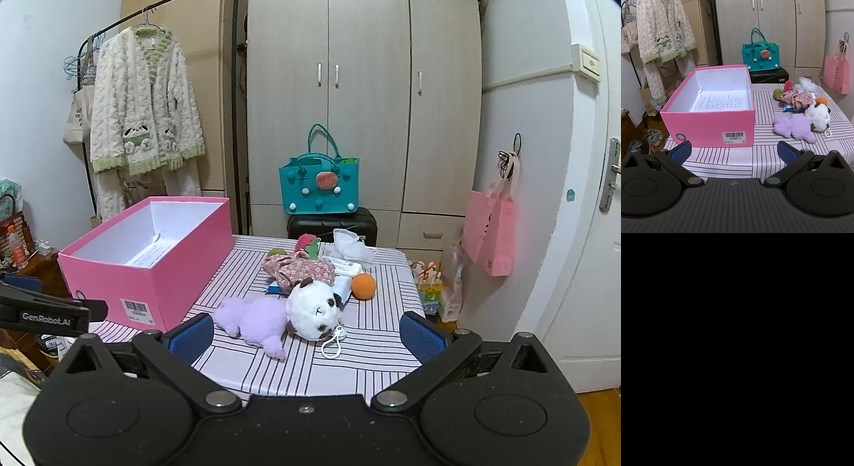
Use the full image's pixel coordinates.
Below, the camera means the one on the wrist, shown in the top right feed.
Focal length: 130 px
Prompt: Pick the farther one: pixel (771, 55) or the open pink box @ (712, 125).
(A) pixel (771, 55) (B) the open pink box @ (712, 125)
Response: (A)

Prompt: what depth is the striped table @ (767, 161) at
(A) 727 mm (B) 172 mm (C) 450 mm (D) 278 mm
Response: (D)

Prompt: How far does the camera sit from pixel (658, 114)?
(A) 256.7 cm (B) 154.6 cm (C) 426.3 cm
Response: (B)

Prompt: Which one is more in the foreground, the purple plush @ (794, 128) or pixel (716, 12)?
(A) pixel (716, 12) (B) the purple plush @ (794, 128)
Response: (B)

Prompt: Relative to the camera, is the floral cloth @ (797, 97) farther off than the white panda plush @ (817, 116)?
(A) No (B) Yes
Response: (B)

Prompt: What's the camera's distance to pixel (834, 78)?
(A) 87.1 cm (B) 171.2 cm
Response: (A)

